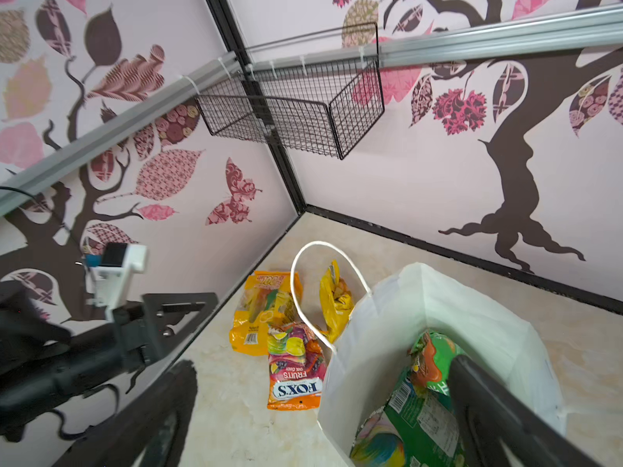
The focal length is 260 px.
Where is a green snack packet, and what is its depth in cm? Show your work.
Position in the image: (434, 351)
Edge pixels: (423, 387), (443, 335)
Apparent span = sqrt((443 - 423)**2 + (387 - 335)**2) = 56 px
Physical span ~ 7.2 cm
Depth = focal length * physical span / apparent span = 260 * 7.2 / 56 = 33.4 cm
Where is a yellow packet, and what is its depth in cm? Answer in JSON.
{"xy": [266, 308], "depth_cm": 58.0}
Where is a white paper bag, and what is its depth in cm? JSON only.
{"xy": [419, 299], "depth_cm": 35.1}
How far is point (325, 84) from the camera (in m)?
0.541
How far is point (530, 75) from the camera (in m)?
0.365
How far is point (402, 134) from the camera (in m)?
0.539
